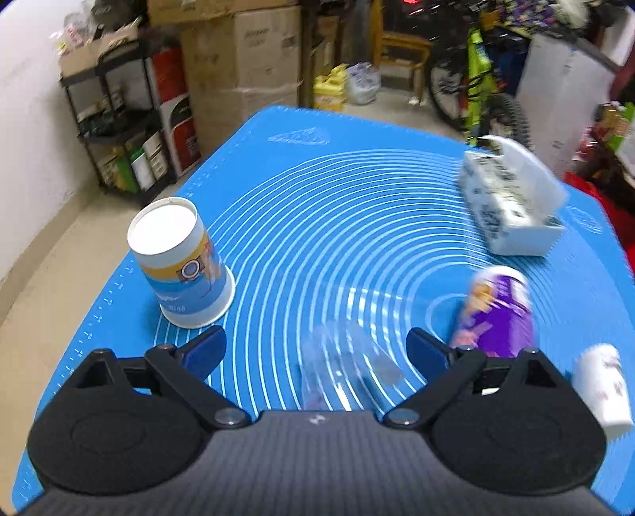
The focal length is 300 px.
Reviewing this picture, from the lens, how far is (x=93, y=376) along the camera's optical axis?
0.07 metres

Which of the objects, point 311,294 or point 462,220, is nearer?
point 311,294

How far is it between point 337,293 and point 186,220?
13.5cm

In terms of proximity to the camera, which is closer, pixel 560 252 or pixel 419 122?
pixel 560 252

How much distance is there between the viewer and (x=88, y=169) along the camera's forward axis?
3.074ft

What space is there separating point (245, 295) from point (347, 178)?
7.67 inches

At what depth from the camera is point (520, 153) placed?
0.25 meters

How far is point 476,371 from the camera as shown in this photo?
0.08m

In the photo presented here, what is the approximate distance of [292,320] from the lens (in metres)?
0.23

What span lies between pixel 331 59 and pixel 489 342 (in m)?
1.73

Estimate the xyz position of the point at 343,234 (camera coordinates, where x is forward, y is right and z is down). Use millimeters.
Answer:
(291, 25, -23)

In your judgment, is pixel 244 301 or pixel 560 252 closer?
pixel 244 301

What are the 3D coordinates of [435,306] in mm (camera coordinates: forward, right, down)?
(242, 103, 42)

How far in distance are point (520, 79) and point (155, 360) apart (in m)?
2.18

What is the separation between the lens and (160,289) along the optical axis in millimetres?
185

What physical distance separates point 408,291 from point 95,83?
1.26 meters

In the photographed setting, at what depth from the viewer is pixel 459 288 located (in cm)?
25.4

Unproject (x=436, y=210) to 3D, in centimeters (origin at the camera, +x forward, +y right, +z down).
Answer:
(32.2, 13.8, -5.6)

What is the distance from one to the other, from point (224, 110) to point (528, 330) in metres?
1.01

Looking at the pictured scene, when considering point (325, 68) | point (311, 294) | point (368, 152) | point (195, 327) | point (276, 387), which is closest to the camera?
point (276, 387)

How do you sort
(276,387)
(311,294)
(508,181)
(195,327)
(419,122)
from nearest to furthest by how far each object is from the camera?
(276,387)
(195,327)
(311,294)
(508,181)
(419,122)

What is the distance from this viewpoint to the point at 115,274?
24.8 centimetres

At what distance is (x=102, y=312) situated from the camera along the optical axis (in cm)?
22.1
